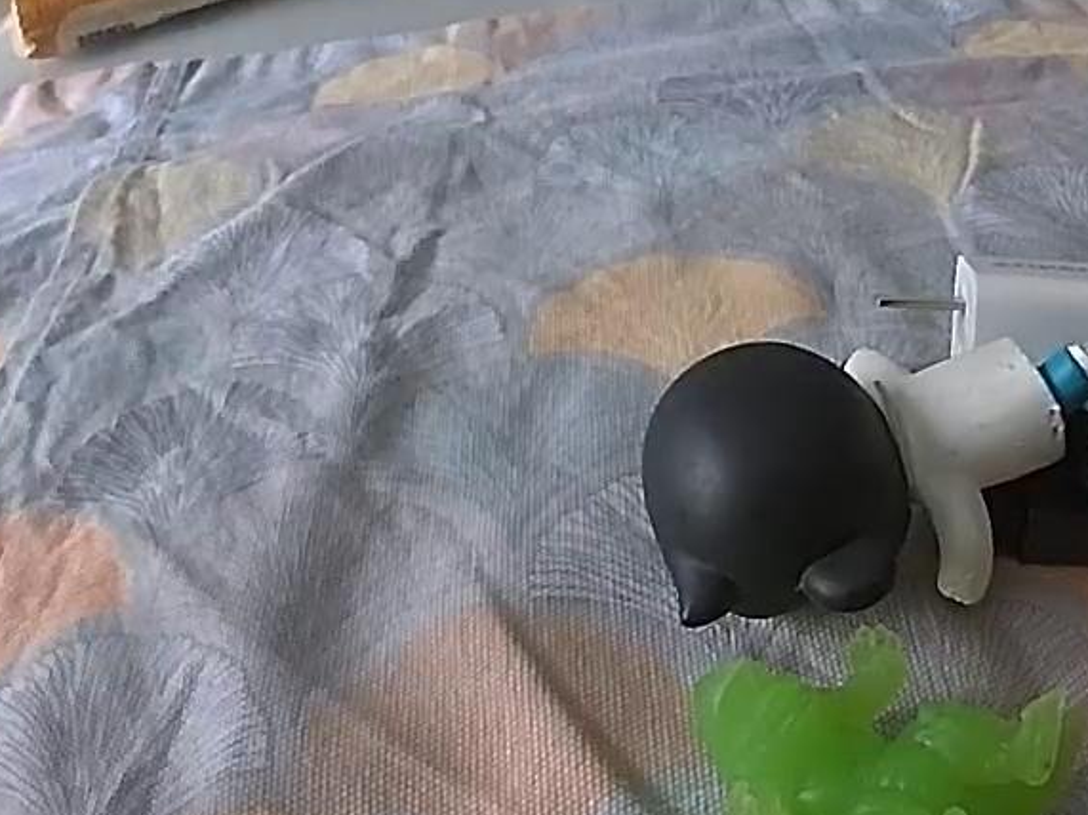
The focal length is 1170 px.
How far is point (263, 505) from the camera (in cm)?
19.4
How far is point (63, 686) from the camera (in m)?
0.166
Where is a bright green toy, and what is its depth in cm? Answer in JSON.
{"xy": [944, 795], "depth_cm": 13.5}
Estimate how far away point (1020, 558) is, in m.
0.181
